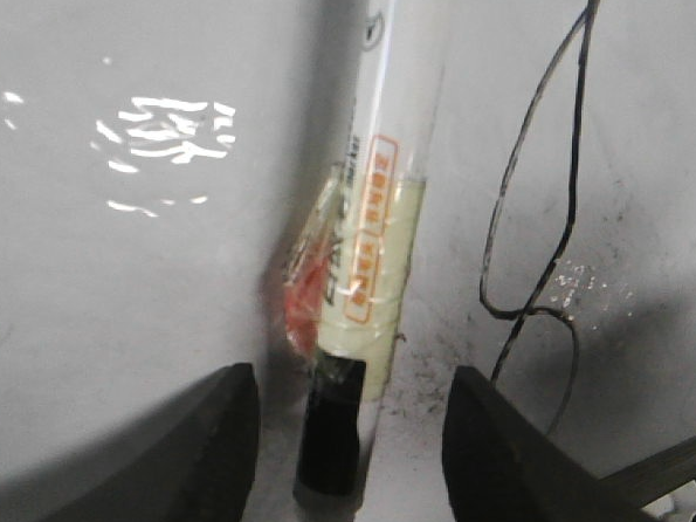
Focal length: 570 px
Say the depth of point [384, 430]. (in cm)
about 15.6 centimeters
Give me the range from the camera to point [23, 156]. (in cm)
about 9.2 centimeters
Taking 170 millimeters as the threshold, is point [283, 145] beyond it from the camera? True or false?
false
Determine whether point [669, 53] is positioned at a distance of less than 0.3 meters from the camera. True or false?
true
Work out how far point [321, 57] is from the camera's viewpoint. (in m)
about 0.115 meters
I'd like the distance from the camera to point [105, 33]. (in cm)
about 9.3 centimeters
